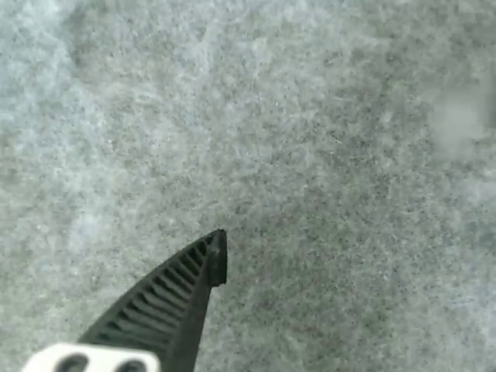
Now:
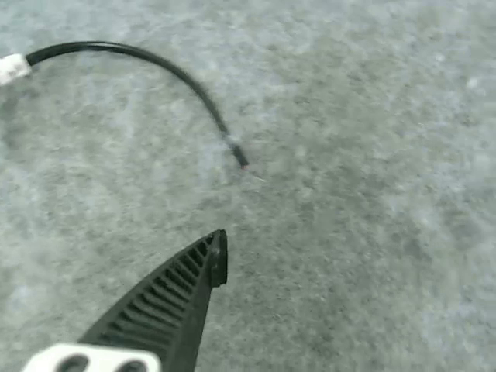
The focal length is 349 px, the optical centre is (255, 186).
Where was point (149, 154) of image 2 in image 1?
[222, 95]
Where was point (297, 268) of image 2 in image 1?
[361, 241]
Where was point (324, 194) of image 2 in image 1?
[403, 167]
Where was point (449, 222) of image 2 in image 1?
out of view
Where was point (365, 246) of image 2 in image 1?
[438, 230]
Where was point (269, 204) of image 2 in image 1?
[342, 170]
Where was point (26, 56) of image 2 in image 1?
out of view
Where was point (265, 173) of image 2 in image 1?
[343, 135]
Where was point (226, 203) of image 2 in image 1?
[297, 161]
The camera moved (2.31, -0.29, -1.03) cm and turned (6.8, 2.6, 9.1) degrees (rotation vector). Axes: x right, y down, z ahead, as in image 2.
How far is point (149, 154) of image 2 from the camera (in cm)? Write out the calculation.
Same point in image 1: (222, 95)
Lens distortion: small
Without the rotation = (222, 95) rotated by (-6.8, -2.6, -9.1) degrees = (196, 145)
Disparity in x = 196 - 149 = 47 px
Pixels from centre = 196 - 255 = -59 px
Depth = (focal length * move right - pixels from centre * move ahead) / disparity = (349 * 2.31 - (-59) * (-1.03)) / 47 = (806.19 - 60.77) / 47 = 745.42 / 47 = 15.9 cm
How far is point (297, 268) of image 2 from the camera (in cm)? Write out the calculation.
Same point in image 1: (361, 241)
Lens distortion: small
Without the rotation = (361, 241) rotated by (-6.8, -2.6, -9.1) degrees = (357, 267)
Disparity in x = 357 - 297 = 60 px
Pixels from centre = 357 - 255 = 102 px
Depth = (focal length * move right - pixels from centre * move ahead) / disparity = (349 * 2.31 - 102 * (-1.03)) / 60 = (806.19 - (-105.06)) / 60 = 911.25 / 60 = 15.2 cm
